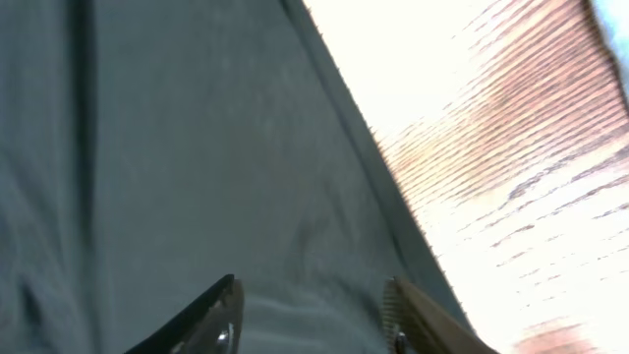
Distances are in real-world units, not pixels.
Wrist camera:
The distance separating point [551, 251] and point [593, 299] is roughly 3.3 cm.
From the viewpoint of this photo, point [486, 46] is 14.1 cm away.
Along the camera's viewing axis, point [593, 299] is 16.1 cm out.
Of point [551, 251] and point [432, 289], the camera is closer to point [551, 251].
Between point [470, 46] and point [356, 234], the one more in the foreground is point [470, 46].
